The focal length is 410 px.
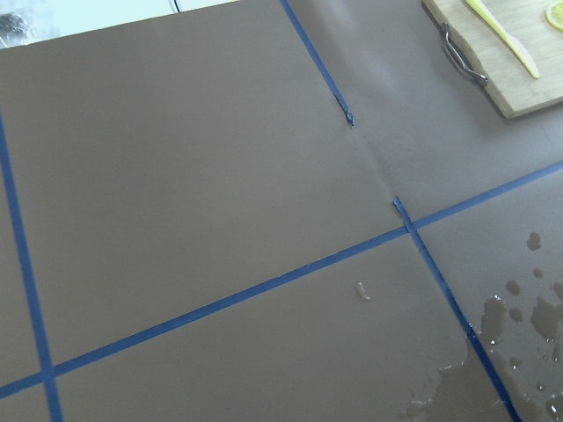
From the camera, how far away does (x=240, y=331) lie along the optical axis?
1.349 ft

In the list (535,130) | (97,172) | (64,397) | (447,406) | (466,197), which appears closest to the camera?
(64,397)

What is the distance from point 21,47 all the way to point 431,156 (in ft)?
1.764

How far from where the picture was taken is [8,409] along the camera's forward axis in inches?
14.16

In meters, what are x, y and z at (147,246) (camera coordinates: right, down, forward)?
(-0.143, 0.035, 0.433)

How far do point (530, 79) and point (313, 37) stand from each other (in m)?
0.314

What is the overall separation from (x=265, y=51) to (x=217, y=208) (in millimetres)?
242

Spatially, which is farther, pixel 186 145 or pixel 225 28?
pixel 225 28

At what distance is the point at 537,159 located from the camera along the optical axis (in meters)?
0.544

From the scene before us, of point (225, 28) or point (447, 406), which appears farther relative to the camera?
point (225, 28)

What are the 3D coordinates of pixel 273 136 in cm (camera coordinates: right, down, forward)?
(-1.1, -9.5, 50.7)

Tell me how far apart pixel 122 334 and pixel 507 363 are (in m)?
0.396

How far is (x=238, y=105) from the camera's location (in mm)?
519

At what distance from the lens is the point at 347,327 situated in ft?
1.398

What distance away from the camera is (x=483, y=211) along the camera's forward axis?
1.646ft

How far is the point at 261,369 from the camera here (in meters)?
0.400

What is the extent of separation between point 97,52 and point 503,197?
54.8 centimetres

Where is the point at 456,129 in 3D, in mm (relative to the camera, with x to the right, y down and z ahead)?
(233, -112, 547)

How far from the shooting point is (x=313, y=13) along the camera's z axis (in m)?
0.598

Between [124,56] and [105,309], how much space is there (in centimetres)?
32.1

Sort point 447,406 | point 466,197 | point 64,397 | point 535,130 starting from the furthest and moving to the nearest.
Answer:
point 535,130
point 466,197
point 447,406
point 64,397

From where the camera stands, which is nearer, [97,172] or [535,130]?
[97,172]

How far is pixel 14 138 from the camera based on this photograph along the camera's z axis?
1.518ft
